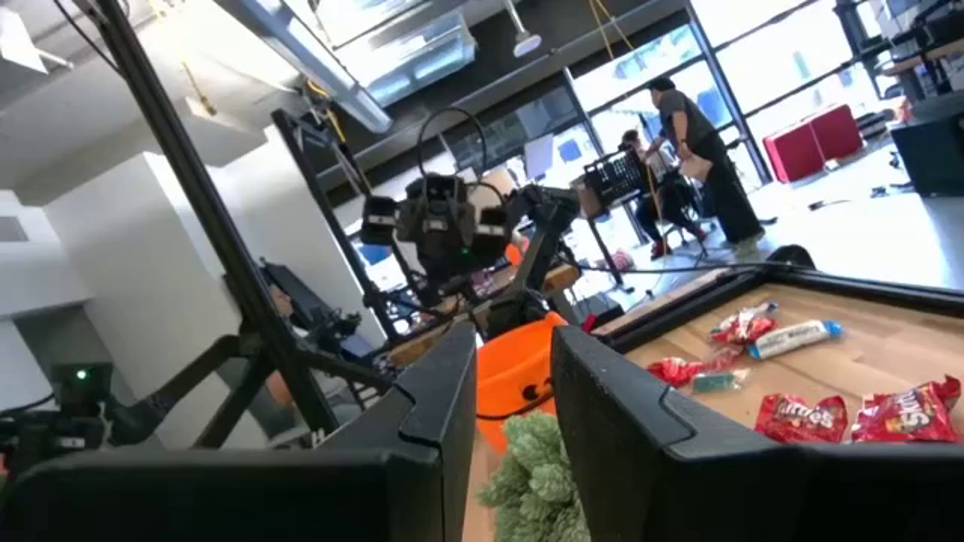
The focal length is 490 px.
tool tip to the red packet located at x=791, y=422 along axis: 22.6 cm
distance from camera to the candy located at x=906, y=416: 34.9 cm
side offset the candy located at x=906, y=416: 29.5 cm to the right
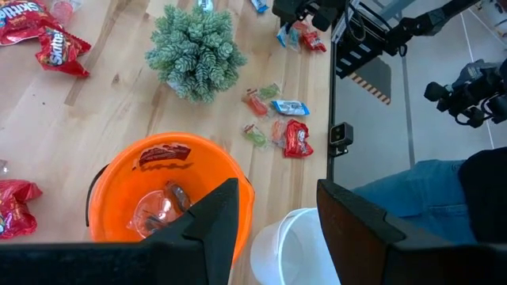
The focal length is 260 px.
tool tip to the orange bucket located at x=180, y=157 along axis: 21.3 cm
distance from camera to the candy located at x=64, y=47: 35.8 cm
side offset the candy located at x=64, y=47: 28.1 cm to the left
